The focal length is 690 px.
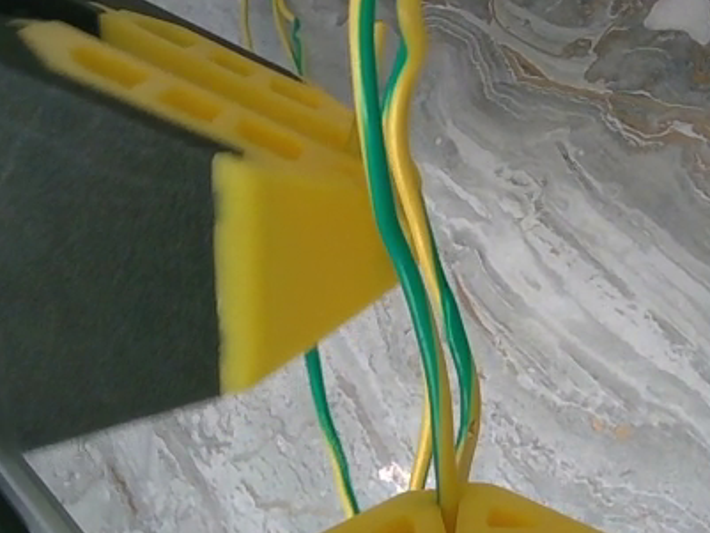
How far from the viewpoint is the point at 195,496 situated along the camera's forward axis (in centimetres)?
29.0

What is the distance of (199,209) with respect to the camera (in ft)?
0.293

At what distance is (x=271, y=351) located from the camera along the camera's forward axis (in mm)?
99

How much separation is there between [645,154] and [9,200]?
17.1 centimetres

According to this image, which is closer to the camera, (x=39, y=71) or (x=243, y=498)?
(x=39, y=71)

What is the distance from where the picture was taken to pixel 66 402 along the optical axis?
0.102 m

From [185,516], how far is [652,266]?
0.690 feet

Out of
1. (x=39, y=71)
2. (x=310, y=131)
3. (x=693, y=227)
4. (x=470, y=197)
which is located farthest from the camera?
(x=470, y=197)

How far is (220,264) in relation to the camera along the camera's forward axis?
9.2 centimetres

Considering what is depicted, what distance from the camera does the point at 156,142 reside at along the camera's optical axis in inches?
3.38

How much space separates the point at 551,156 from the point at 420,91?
0.059 m

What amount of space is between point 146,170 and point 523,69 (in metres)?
0.171

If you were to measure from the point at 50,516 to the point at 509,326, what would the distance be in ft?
0.827

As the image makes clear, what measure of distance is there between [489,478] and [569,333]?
5.3 cm

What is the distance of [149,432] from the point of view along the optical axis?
0.312 m

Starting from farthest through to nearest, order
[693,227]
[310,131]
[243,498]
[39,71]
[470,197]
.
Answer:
[243,498], [470,197], [693,227], [310,131], [39,71]

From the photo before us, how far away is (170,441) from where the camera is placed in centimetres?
30.3

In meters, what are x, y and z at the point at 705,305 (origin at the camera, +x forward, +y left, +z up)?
(0.183, -0.098, -0.011)

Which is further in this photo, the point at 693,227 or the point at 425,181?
the point at 425,181

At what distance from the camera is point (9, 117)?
0.281 feet

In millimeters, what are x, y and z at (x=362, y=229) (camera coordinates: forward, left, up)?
(103, -1, 6)

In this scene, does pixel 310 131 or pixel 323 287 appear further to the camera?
pixel 310 131

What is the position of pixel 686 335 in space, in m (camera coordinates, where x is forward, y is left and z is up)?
(0.186, -0.094, -0.020)
